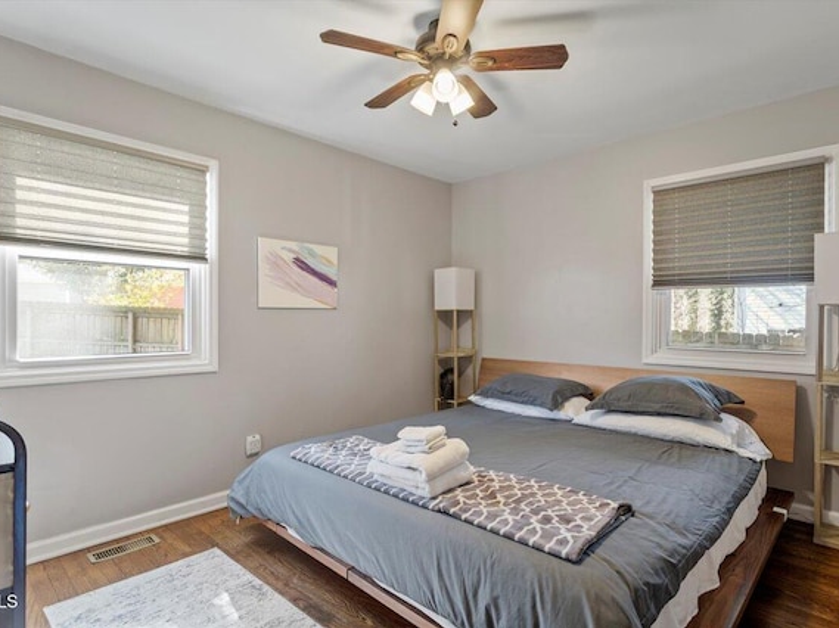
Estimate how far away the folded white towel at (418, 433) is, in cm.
194.8
